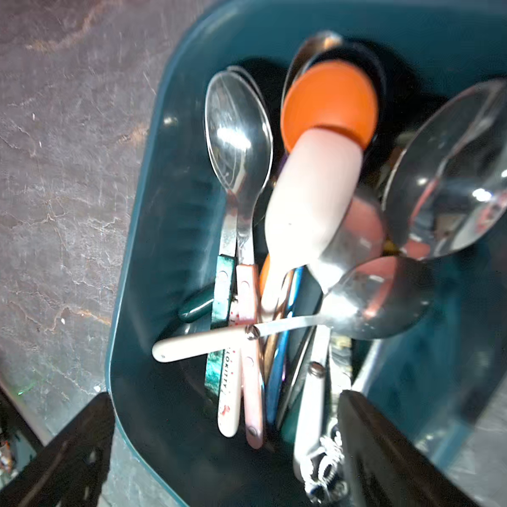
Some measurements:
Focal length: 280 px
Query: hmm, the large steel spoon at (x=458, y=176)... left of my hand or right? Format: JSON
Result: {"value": "right"}
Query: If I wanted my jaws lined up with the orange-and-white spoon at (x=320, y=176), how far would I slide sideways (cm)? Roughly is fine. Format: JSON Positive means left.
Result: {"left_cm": -4}
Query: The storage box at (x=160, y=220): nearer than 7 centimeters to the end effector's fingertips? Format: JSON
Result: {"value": false}
